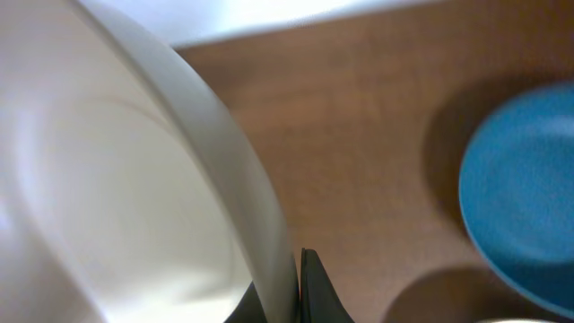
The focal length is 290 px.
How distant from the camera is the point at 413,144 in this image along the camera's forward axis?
0.33m

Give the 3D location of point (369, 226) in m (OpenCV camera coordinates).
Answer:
(0.095, 0.074, 0.324)

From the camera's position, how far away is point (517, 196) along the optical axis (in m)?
0.29

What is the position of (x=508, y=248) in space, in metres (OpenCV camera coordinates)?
(0.222, 0.088, 0.285)

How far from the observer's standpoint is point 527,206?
0.29 metres

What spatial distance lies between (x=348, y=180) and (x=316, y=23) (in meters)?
0.21

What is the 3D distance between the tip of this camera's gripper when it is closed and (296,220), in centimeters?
25.2

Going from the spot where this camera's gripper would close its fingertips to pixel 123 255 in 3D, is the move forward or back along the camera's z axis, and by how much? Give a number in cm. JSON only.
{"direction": "forward", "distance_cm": 3.6}

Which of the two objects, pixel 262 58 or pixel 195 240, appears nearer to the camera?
pixel 195 240

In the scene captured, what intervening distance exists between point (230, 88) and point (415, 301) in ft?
1.10

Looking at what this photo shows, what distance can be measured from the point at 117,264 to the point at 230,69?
1.048 ft

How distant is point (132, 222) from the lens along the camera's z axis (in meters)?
0.12

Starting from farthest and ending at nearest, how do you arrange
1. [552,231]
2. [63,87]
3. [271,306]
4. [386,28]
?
[386,28] → [552,231] → [63,87] → [271,306]

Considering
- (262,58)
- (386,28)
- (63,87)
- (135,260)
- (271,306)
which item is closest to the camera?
(271,306)

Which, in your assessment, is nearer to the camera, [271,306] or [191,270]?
[271,306]

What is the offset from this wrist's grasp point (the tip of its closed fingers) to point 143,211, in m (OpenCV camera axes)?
(-0.057, -0.014, 0.024)

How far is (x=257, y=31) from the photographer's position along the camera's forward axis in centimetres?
40.2

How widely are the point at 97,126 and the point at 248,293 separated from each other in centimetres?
8.9

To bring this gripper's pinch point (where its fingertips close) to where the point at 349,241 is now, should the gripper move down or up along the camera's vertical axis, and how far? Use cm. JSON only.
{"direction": "down", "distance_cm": 5.6}

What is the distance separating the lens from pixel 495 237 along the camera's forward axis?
11.38 inches

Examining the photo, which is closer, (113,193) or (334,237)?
(113,193)

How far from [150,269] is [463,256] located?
0.988ft

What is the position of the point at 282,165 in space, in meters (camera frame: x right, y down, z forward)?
(-0.002, 0.006, 0.360)

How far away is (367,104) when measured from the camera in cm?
34.8

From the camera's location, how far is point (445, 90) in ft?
1.08

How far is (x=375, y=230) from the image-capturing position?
0.32 meters

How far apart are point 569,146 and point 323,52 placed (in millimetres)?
280
